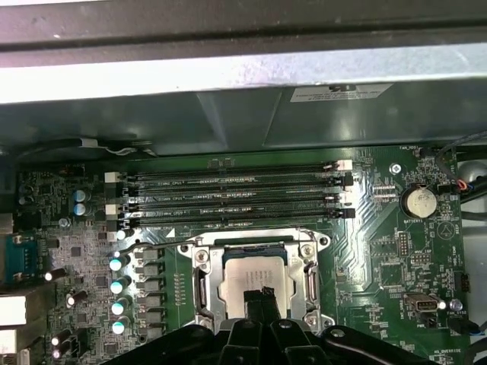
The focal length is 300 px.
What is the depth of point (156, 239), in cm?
20.5
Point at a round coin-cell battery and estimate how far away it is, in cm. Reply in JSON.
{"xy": [419, 201], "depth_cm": 19.9}
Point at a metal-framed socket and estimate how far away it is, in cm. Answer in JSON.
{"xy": [198, 281], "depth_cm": 20.1}
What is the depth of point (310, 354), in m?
0.09
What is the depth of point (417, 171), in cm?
20.6
